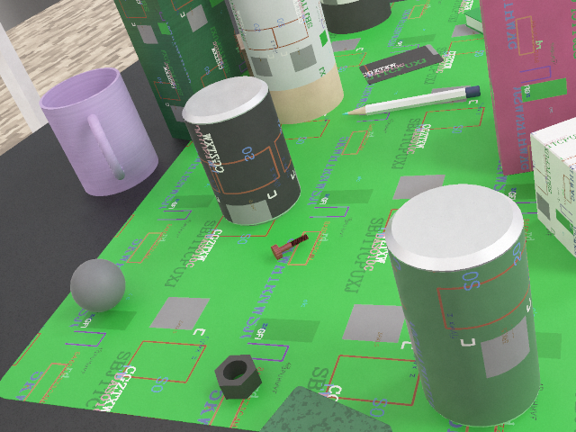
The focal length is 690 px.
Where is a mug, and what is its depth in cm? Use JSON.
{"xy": [99, 123], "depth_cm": 65.7}
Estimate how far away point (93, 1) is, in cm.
503.4
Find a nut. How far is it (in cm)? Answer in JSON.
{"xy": [240, 383], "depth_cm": 43.7}
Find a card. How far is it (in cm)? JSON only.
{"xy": [400, 64], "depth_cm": 77.8}
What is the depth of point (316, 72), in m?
0.71
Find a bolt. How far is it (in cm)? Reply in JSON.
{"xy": [286, 247], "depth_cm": 55.0}
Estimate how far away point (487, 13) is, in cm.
48.1
